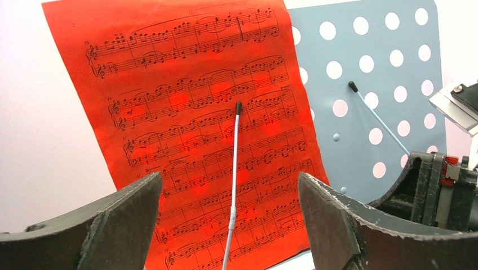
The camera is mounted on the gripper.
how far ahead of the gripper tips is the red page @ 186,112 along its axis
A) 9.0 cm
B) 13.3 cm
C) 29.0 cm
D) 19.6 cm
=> A
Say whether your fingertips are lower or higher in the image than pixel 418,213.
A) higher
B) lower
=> A
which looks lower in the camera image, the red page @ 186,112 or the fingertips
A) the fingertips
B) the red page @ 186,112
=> A
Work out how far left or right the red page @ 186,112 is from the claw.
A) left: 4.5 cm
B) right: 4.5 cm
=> A
